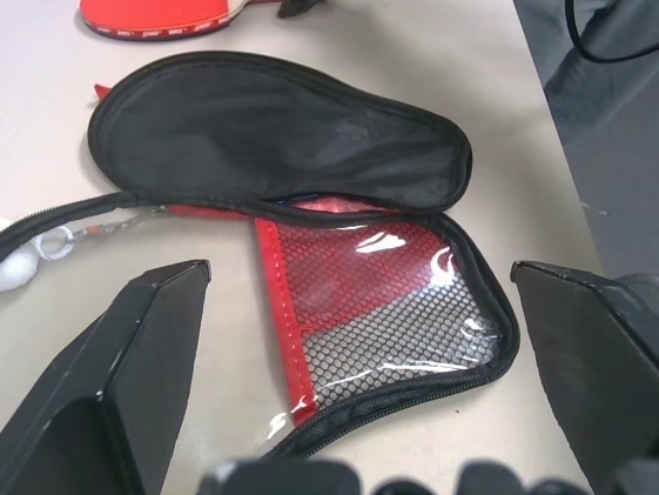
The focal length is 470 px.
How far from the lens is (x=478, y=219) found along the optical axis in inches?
10.92

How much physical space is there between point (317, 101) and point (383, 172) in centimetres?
8.2

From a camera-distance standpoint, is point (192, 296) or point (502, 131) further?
point (502, 131)

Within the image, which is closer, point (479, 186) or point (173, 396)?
point (173, 396)

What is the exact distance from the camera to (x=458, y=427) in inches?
7.68

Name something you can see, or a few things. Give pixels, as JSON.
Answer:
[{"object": "black mesh pocket", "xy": [402, 328]}]

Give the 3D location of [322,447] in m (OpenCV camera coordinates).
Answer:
(-0.002, 0.078, 0.184)

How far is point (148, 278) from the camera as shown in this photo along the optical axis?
82 mm

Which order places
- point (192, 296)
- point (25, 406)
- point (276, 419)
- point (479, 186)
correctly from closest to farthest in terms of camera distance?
point (25, 406), point (192, 296), point (276, 419), point (479, 186)

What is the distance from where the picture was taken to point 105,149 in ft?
0.949

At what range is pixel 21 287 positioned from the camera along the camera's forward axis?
0.228 meters

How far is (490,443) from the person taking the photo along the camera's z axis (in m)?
0.191

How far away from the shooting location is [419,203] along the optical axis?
0.268 metres

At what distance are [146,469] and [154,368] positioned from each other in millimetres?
14

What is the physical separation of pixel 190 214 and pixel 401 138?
146 mm

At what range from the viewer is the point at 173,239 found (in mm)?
255

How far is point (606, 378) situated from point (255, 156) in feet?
0.840

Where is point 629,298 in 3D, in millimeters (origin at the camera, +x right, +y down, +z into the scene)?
(48, 8, 74)
